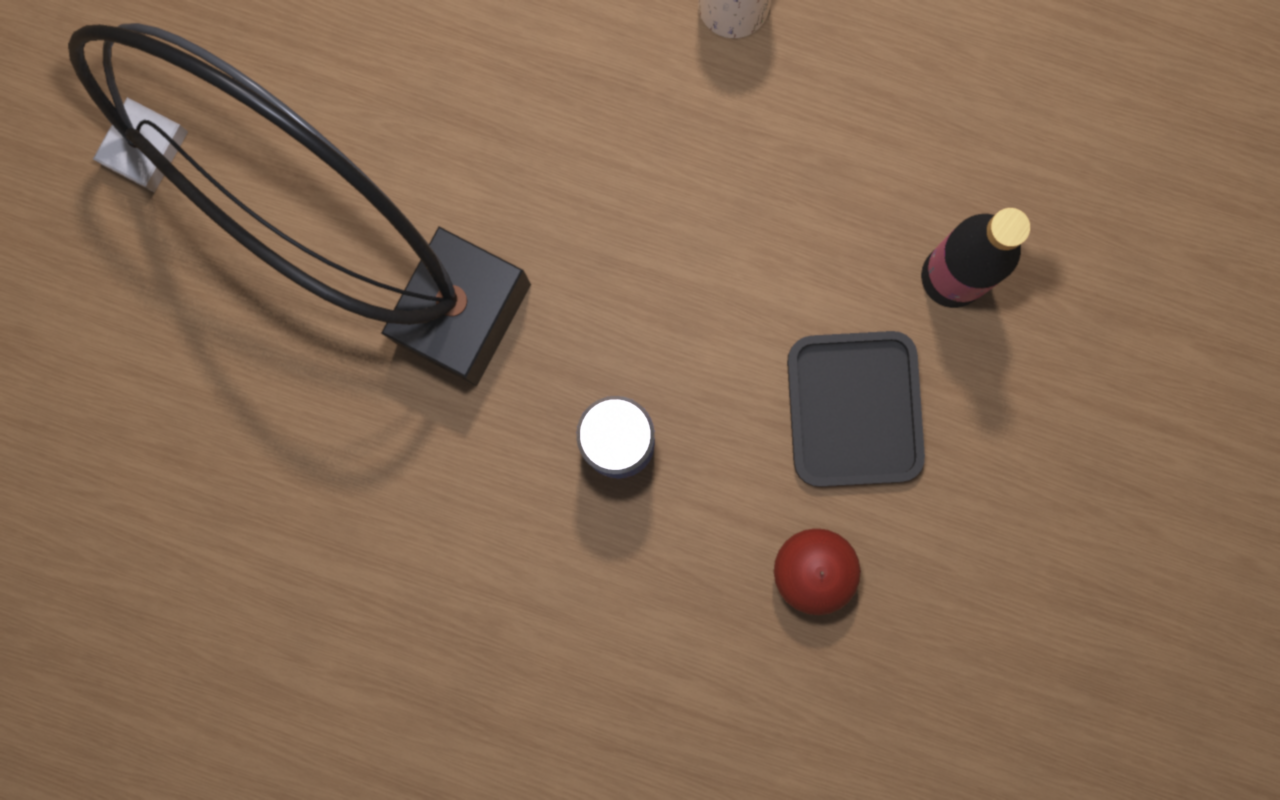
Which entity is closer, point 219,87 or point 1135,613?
point 219,87

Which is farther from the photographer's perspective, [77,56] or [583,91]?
[583,91]

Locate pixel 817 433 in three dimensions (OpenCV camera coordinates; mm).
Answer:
(163, 31, 1399)

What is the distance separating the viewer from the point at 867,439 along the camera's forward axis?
139.8 cm

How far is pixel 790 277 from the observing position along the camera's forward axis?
1414mm

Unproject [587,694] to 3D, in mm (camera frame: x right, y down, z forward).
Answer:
(-48, 267, 1385)

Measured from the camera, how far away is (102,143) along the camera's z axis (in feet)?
4.607

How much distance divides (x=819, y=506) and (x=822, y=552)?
7.9 cm

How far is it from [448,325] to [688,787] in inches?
18.41

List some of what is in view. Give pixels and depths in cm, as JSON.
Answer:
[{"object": "can", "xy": [616, 436], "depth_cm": 128.2}]

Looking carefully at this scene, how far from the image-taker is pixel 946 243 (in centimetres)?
129.4

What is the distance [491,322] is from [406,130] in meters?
0.230

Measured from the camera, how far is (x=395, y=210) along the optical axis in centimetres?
120.2

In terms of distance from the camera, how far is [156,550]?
1401mm

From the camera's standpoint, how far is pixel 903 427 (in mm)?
1398

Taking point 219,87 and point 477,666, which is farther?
point 477,666

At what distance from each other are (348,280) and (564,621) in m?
0.374

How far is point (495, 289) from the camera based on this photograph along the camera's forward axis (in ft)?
4.368
